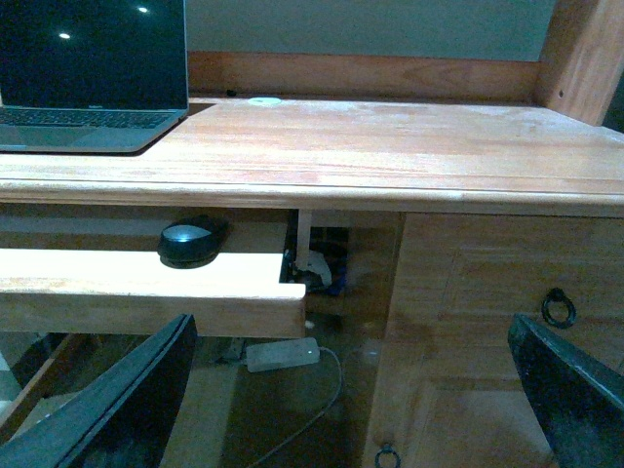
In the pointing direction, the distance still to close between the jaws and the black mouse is 208 mm.
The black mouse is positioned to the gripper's left.
